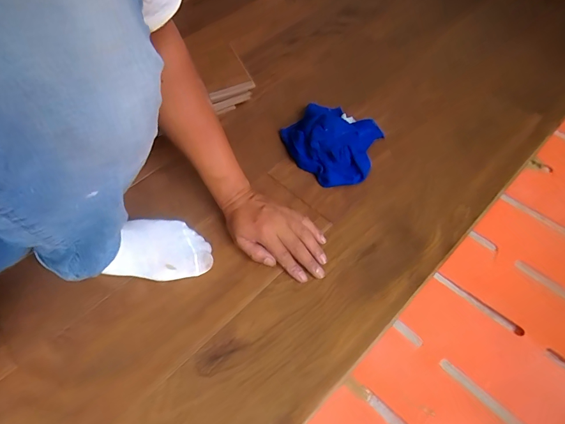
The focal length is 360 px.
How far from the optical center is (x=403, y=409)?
42.9cm

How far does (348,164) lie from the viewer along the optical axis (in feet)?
1.954

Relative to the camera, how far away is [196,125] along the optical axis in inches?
18.43

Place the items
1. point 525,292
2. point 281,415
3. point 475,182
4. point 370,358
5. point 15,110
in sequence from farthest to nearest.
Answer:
1. point 475,182
2. point 525,292
3. point 370,358
4. point 281,415
5. point 15,110

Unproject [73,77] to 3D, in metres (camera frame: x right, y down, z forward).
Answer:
(-0.092, -0.059, 0.154)

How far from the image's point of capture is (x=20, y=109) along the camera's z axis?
0.488ft

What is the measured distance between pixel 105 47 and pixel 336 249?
1.412ft

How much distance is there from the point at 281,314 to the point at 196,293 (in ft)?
0.422

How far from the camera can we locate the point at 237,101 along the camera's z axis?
0.707 m

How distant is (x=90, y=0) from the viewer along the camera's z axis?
0.150 meters

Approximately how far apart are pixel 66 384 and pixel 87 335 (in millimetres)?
62

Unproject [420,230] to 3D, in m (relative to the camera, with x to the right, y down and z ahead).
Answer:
(0.207, 0.028, 0.545)

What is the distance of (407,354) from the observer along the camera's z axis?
46.8cm

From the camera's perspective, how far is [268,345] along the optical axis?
0.465 meters

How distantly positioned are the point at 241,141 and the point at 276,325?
1.153 ft

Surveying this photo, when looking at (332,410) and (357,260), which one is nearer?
(332,410)

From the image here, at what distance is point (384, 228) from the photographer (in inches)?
21.90

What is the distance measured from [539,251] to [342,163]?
35.7 cm

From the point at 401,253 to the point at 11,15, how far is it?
50.0 cm

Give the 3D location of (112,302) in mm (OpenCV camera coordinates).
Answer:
(-245, 130, 505)

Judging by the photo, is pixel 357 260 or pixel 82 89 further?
pixel 357 260

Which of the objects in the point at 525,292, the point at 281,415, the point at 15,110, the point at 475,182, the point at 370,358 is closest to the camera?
the point at 15,110

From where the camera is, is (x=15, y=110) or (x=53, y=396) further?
(x=53, y=396)
